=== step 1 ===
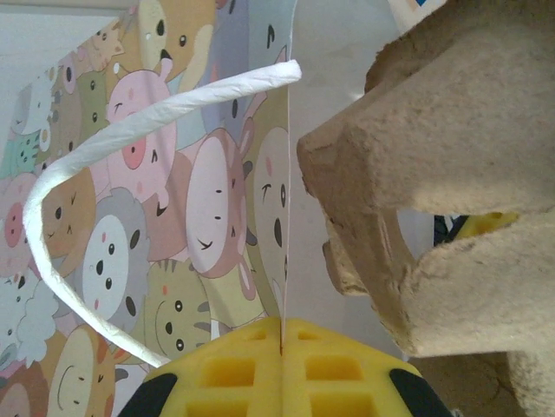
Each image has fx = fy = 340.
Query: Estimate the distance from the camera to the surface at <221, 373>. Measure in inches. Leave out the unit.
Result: 3
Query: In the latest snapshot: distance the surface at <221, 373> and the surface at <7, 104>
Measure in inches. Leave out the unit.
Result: 18
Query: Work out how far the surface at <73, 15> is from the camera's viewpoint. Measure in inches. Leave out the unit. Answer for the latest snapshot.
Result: 19
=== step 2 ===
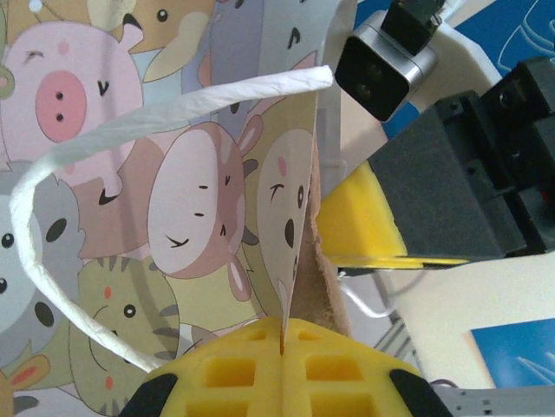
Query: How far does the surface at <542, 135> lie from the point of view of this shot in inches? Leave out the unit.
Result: 4
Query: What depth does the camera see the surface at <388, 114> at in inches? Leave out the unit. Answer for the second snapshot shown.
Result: 7
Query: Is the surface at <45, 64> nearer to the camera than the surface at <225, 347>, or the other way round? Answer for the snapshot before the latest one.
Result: surface at <225, 347>
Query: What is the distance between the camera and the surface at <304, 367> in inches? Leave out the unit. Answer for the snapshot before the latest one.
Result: 3
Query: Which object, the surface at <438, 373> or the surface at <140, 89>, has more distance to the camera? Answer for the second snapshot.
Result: surface at <438, 373>
